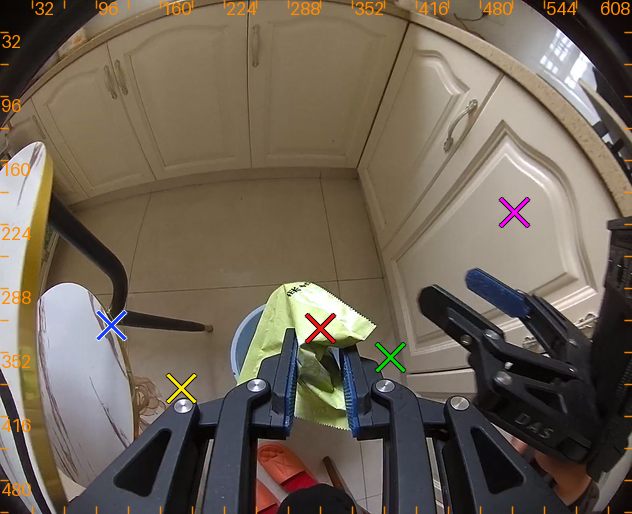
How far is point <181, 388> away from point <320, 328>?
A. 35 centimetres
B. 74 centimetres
B.
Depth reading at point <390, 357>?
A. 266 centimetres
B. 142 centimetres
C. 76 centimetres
C.
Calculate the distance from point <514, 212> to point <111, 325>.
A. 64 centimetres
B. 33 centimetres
A.
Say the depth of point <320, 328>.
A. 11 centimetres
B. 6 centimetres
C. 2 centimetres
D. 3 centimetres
A.
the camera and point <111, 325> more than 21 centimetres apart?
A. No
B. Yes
B.
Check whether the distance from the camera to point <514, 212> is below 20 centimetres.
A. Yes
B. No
B.
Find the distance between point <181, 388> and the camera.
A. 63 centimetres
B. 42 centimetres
A.
